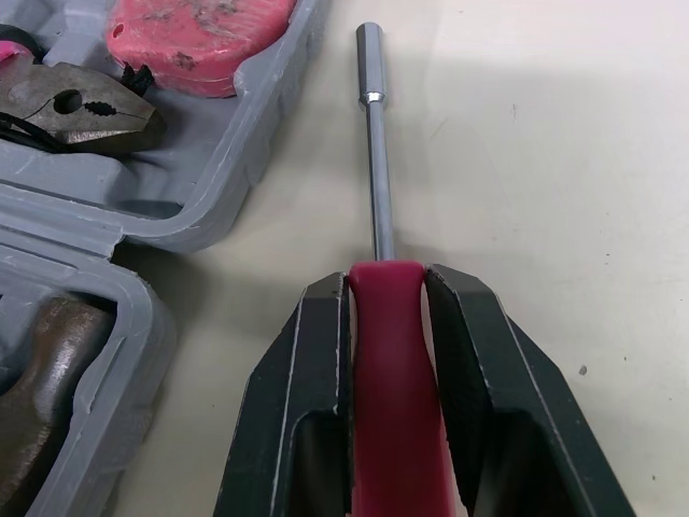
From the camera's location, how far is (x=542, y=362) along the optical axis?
6.6 cm

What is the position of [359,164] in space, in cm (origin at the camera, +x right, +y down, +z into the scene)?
(0.4, -2.8, 12.5)

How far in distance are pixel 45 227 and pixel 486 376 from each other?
107 mm

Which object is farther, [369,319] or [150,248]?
[150,248]

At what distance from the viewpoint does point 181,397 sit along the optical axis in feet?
0.336

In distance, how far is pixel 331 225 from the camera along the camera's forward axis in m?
0.118

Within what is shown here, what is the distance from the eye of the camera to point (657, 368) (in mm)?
99

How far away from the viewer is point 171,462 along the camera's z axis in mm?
98

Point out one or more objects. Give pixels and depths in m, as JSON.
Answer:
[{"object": "red-handled screwdriver", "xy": [374, 173], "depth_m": 0.118}]

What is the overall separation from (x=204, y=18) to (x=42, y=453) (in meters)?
0.120

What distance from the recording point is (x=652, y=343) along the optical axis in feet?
0.331

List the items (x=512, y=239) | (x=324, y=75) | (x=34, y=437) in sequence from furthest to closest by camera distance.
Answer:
(x=324, y=75) > (x=512, y=239) > (x=34, y=437)

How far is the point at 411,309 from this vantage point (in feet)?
0.305

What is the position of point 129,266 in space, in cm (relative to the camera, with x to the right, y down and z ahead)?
(-6.0, 0.2, 11.6)

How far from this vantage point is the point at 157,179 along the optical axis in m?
0.117

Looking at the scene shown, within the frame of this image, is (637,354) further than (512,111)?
No

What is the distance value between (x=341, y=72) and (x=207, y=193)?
0.067 meters

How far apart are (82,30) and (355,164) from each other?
0.339ft
